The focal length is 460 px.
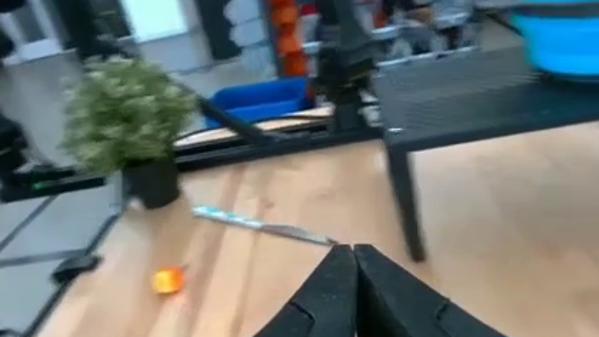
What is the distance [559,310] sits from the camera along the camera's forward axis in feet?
1.215

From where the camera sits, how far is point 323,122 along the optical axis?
0.775 meters

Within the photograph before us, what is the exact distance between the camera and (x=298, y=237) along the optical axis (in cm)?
53.9

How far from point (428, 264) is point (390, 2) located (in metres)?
1.979

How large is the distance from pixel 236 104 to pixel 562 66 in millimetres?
2274

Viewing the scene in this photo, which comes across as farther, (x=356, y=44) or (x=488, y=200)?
(x=356, y=44)

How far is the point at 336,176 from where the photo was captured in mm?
650

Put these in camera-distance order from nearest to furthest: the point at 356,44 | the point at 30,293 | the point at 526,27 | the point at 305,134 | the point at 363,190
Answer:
the point at 526,27
the point at 363,190
the point at 356,44
the point at 305,134
the point at 30,293

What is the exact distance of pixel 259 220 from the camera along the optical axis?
593 mm

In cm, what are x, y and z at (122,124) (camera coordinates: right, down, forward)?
(-22.2, -5.4, 58.2)

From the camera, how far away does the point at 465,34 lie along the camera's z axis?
85.67 inches

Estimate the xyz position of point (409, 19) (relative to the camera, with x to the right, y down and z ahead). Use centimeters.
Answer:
(53.1, -71.7, 224.3)

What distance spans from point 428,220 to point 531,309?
15.8 cm

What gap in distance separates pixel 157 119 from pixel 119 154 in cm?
6.7

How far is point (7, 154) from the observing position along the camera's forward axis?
0.796 m

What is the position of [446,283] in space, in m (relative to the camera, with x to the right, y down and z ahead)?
(0.137, 0.107, 0.424)

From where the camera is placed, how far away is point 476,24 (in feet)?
7.153

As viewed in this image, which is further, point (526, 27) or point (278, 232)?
point (278, 232)

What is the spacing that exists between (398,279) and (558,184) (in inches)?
20.40

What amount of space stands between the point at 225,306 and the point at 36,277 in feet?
6.644

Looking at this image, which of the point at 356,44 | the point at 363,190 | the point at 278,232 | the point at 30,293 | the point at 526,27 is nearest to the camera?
the point at 526,27

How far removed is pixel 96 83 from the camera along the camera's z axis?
584mm

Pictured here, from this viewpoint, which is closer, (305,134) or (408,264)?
(408,264)
